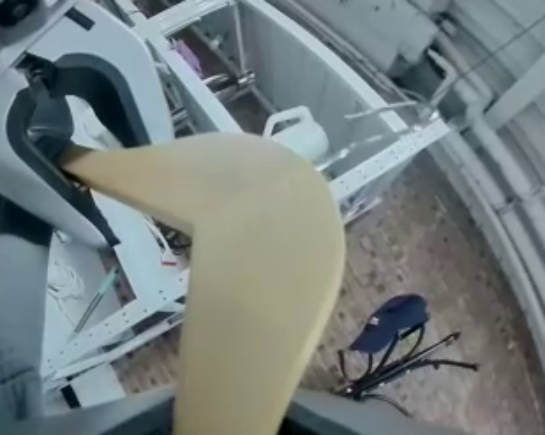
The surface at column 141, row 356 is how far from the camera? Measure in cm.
Its depth is about 111.5 cm.
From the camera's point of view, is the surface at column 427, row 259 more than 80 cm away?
yes
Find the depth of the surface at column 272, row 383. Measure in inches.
The surface at column 272, row 383 sits about 2.5 in away.
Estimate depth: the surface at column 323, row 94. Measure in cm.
It's about 94.1 cm away.
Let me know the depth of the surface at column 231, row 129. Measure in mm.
It's about 718 mm away.
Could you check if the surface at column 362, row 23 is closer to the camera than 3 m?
yes
